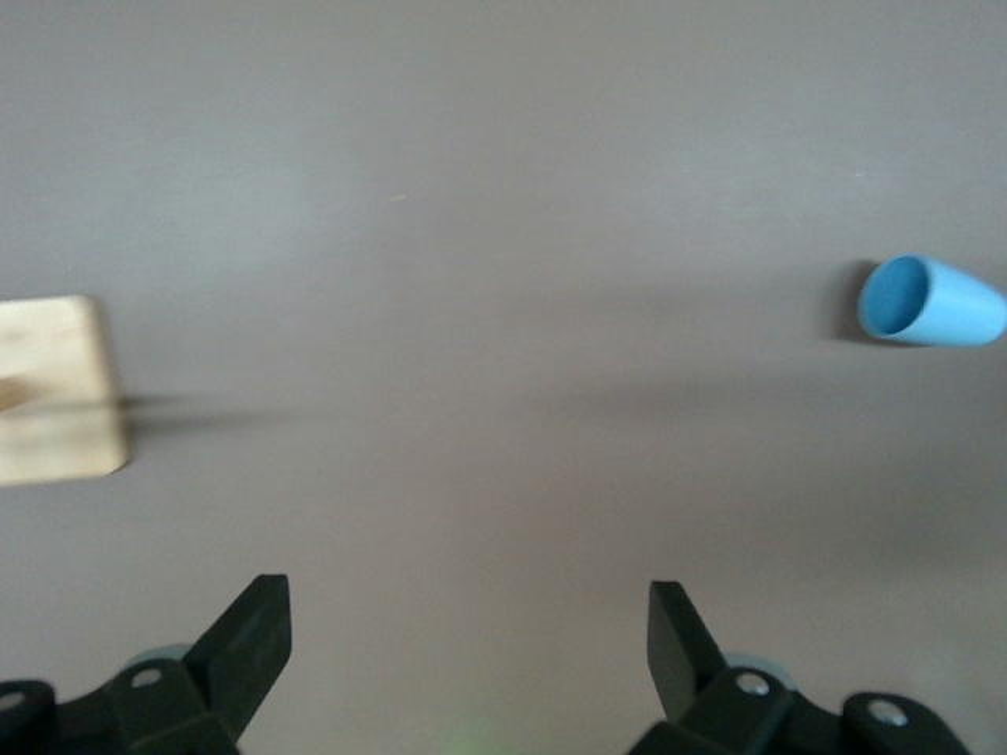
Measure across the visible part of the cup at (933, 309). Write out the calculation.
Actual size ≈ 7.4 cm
Opposite edges: (927, 344), (941, 264)
Apparent size = √((941 − 927)² + (344 − 264)²) = 81 px
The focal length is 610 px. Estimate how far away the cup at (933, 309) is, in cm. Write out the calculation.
Depth = focal length × actual size / apparent size = 610 × 7.4 / 81 = 55.7 cm
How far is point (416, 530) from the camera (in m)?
0.604
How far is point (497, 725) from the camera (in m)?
0.663
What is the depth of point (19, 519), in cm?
56.2
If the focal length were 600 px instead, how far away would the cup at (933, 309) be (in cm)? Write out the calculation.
Depth = focal length × actual size / apparent size = 600 × 7.4 / 81 = 54.8 cm
